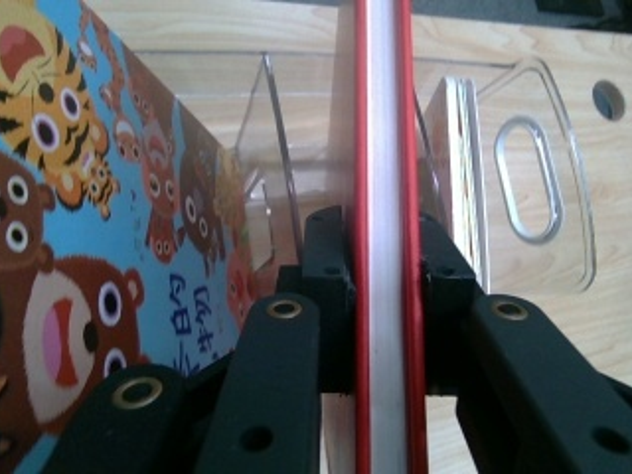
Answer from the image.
What's the depth of the spot at (x=508, y=261) in this frame? Measure in centimetres. A rough figure will do.
Answer:
28 centimeters
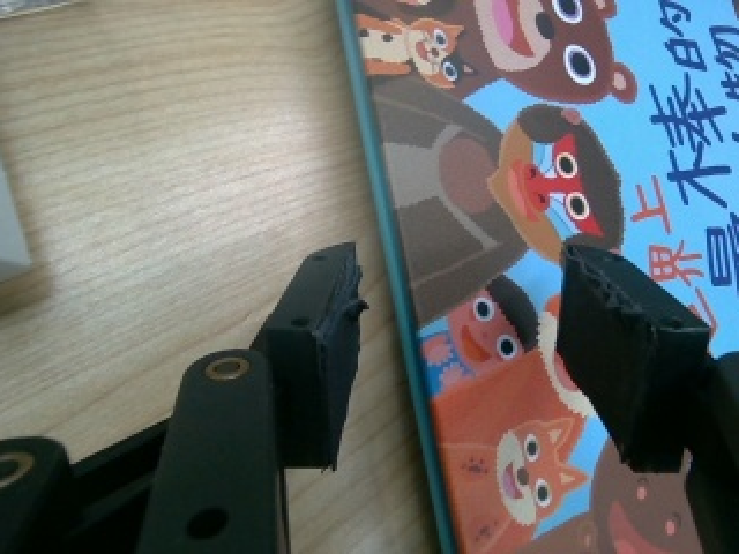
What's the depth of the cover at (x=670, y=174) in this frame? Measure in centimetres. A rough figure will do.
Answer:
14 centimeters
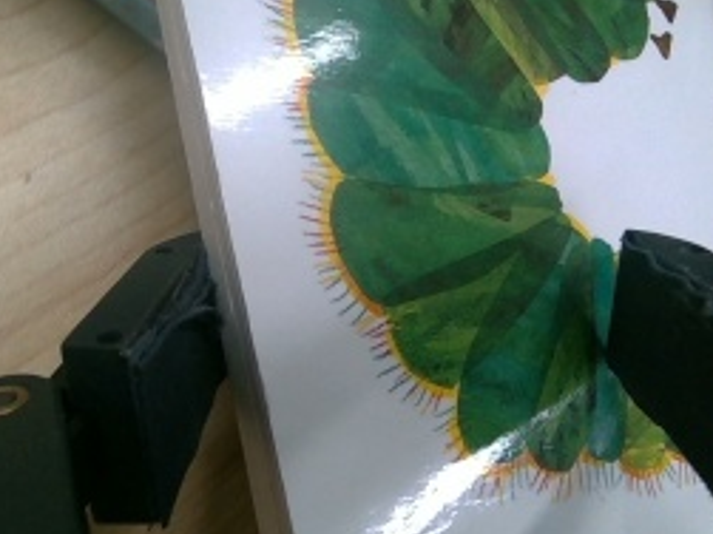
What's the depth of the spot at (x=137, y=296) in this frame? Measure in centimetres. A rough figure will do.
Answer:
8 centimeters
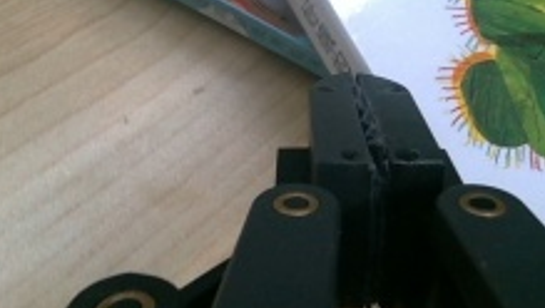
What's the depth of the spot at (x=436, y=294) in this frame? Measure in centimetres. A rough figure will do.
Answer:
8 centimeters
